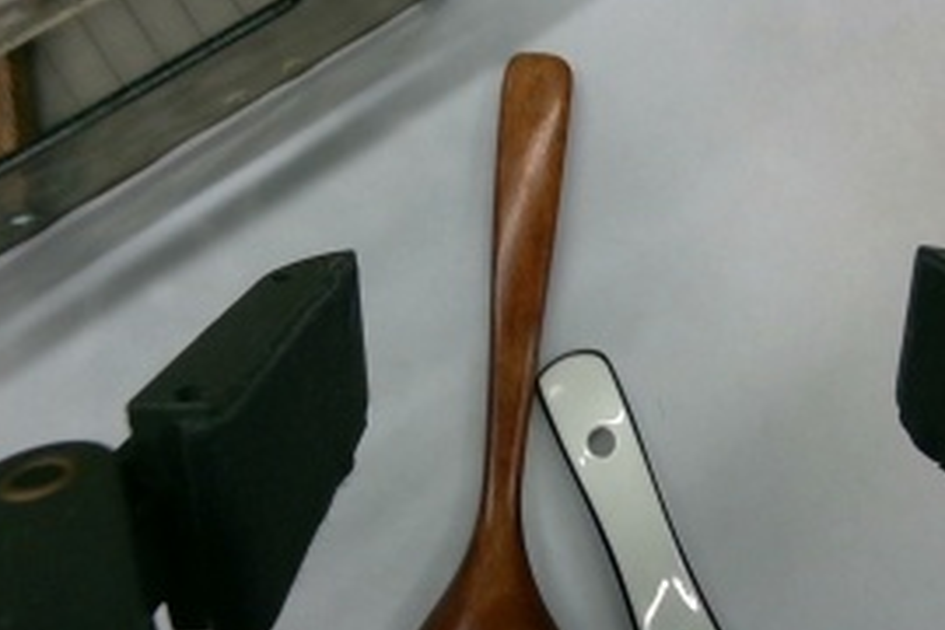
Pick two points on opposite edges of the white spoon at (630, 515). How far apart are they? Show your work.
Physical span ≈ 1.5 cm
Edges: (599, 529), (660, 503)
Apparent span = √((660 − 599)² + (529 − 503)²) = 66 px
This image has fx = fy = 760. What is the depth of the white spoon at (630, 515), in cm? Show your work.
Depth = focal length × physical span / apparent span = 760 × 1.5 / 66 = 17.3 cm
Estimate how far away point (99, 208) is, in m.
0.17
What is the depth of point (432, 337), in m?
0.17
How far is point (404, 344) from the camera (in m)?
0.17
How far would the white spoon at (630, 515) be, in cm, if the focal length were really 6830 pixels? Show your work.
Depth = focal length × physical span / apparent span = 6830 × 1.5 / 66 = 155.2 cm
